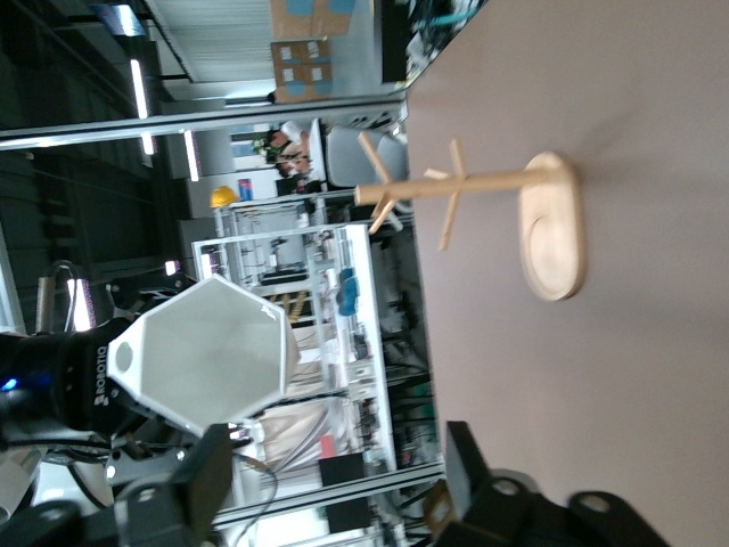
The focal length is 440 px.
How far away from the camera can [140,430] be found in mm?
257

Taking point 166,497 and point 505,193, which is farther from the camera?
point 505,193

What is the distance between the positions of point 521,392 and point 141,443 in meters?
0.72

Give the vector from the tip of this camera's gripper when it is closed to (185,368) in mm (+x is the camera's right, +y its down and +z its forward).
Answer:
(-86, -10, 68)

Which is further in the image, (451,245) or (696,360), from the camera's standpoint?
(451,245)

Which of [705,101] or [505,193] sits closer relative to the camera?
[705,101]

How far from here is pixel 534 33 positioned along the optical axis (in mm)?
637

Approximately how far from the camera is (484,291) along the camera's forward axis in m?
0.93

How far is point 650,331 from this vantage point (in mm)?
497

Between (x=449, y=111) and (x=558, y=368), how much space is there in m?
0.60

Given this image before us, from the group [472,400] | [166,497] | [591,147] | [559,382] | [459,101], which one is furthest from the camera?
[472,400]

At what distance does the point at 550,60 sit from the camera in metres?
0.61

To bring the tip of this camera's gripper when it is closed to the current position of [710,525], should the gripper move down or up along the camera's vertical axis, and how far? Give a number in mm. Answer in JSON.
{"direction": "down", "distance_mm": 201}

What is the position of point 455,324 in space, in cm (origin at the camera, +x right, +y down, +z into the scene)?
(22.5, 12.5, 113.1)

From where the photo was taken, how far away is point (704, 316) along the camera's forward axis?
1.408 ft

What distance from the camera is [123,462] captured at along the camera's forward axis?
0.837 ft

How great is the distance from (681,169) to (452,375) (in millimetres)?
864

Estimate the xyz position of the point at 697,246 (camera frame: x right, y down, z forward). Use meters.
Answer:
(0.322, -0.028, 0.426)

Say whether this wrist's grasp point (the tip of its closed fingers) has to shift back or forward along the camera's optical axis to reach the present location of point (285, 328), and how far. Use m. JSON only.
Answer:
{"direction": "forward", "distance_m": 0.080}

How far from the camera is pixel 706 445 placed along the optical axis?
447mm

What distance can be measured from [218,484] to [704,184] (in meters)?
0.48

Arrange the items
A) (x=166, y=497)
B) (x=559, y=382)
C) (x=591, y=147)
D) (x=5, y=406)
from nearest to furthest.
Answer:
(x=166, y=497) < (x=5, y=406) < (x=591, y=147) < (x=559, y=382)

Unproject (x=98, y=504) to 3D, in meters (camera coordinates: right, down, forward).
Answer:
(-0.184, 0.156, 0.298)

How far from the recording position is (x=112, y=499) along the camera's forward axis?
29.8 centimetres

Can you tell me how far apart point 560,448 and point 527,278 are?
0.927 feet

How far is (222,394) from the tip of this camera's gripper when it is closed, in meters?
0.09

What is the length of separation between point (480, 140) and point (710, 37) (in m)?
0.48
